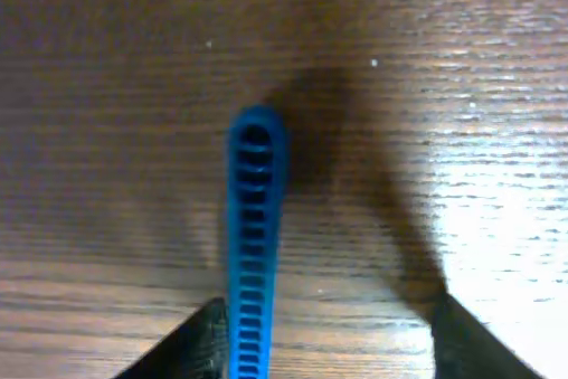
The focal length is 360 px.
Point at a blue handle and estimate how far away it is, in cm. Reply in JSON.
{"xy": [257, 134], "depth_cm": 7.6}
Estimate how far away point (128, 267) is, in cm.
9.7
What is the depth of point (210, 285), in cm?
9.8
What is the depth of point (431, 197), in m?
0.083
